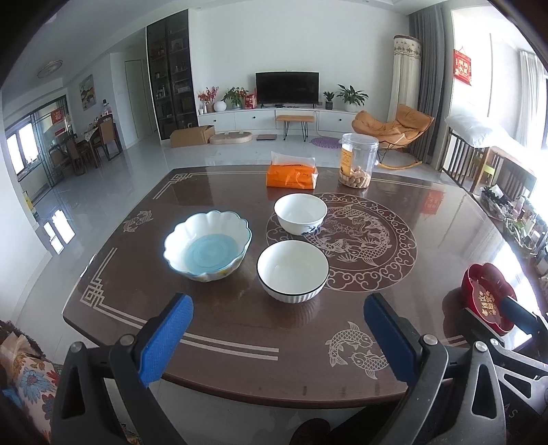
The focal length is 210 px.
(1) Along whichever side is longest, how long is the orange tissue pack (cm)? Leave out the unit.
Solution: 14.6
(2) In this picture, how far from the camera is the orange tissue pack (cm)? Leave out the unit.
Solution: 59.6
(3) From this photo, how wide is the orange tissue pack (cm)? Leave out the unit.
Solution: 9.6
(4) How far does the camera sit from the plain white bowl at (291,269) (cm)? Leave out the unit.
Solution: 36.0
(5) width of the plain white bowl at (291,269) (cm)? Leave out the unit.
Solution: 11.1
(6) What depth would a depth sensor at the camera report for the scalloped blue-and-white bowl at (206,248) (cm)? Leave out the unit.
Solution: 42.9
